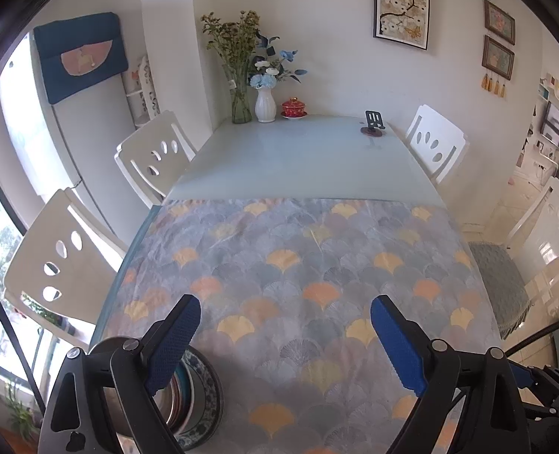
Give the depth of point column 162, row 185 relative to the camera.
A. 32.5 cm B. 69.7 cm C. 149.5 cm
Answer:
B
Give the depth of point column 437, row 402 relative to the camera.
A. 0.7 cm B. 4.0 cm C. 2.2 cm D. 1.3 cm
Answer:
B
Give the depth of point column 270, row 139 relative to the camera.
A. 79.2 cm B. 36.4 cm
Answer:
A
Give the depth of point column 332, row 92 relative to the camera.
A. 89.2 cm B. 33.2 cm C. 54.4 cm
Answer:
A
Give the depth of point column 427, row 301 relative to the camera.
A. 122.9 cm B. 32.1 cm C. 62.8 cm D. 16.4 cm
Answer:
B
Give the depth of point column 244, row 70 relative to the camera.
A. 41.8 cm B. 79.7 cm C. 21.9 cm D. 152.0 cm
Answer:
B
